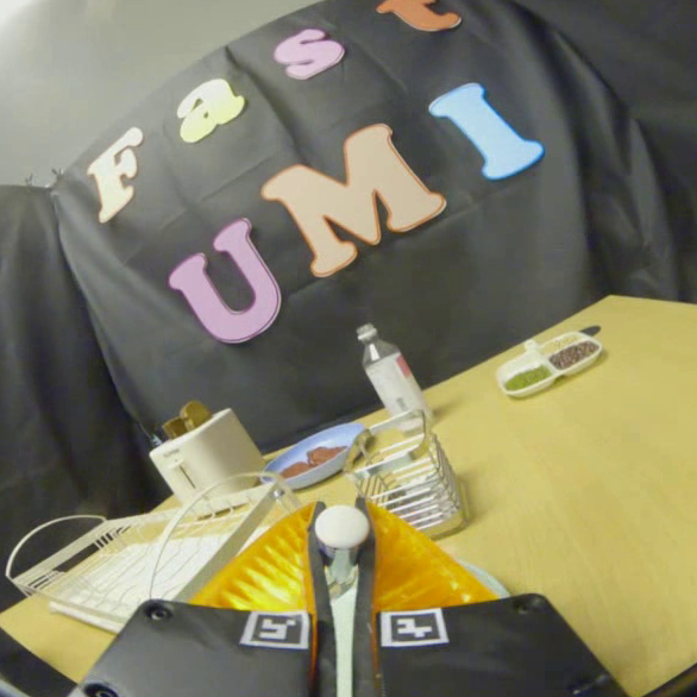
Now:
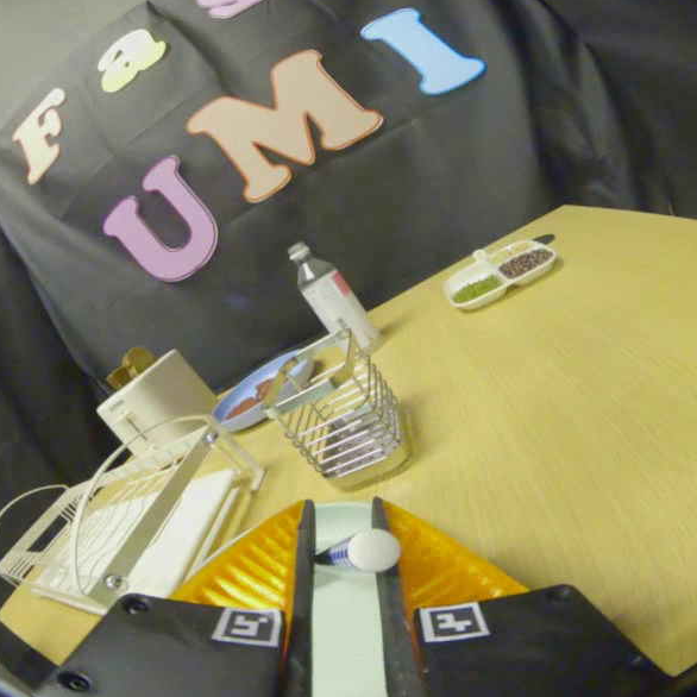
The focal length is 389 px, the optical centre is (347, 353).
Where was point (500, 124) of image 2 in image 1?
[554, 211]
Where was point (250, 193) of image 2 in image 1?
[317, 267]
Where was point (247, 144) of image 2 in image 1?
[318, 217]
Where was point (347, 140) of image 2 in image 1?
[412, 223]
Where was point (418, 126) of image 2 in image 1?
[478, 211]
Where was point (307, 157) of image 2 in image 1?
[373, 237]
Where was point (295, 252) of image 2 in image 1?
[363, 333]
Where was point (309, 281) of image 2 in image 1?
[374, 361]
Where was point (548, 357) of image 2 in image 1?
[591, 441]
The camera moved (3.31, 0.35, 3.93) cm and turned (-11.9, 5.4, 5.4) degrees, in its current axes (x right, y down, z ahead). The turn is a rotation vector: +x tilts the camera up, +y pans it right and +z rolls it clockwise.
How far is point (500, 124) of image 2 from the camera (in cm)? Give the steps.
In image 1: (554, 211)
Lens distortion: too large to triangulate
Depth by eye ~ 60.3 cm
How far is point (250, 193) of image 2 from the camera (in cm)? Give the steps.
In image 1: (317, 267)
Lens distortion: too large to triangulate
Depth by eye ~ 79.5 cm
